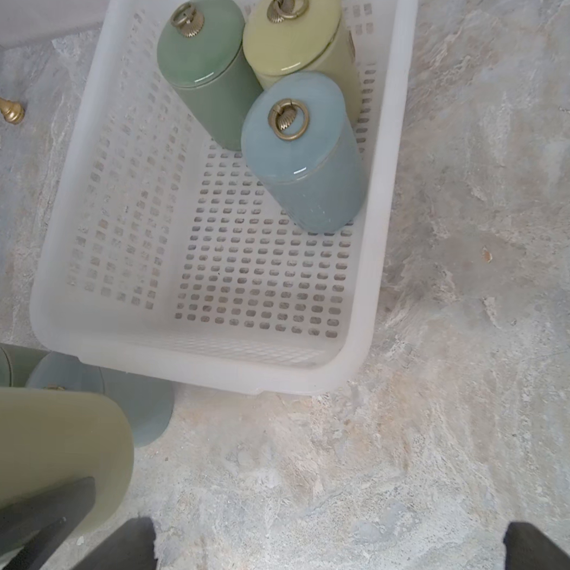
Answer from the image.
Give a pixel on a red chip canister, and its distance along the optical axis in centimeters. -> I don't see any red chip canister in this image.
